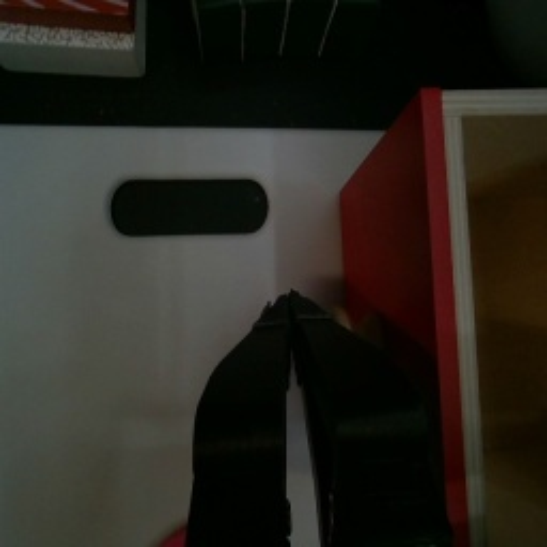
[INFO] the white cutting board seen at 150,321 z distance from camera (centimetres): 17.7
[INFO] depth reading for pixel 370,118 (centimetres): 19.6
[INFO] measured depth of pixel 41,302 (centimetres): 17.0
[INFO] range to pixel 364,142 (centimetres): 19.4
